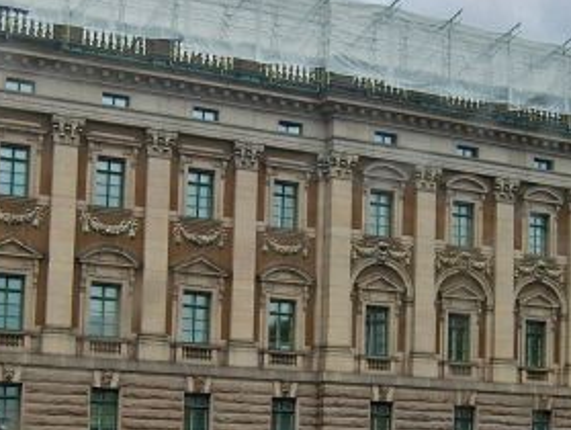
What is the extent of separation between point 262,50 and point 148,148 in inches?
339

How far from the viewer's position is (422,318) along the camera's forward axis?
5863 centimetres

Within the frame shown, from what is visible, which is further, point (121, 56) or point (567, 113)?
point (567, 113)

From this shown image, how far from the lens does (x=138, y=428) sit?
53164mm

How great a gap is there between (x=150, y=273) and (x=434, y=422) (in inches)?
498

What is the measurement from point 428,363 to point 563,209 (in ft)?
30.9

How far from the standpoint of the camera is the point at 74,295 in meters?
53.2

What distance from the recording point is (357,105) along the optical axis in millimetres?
58032

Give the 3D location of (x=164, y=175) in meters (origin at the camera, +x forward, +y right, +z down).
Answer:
(54.90, -4.32, -1.43)

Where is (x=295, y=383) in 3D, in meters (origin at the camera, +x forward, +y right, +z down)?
(56.46, 0.38, 6.23)

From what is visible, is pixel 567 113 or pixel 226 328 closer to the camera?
pixel 226 328

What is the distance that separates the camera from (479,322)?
198 feet

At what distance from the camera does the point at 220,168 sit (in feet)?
185

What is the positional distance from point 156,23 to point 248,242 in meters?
9.90

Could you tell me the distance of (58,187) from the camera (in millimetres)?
53109

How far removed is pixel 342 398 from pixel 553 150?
14.3m

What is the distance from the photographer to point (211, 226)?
55844mm

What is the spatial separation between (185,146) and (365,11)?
12.4m

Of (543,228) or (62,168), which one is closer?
(62,168)

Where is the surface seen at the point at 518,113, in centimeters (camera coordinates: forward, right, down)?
(6207, 945, -410)

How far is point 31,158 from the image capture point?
2096 inches
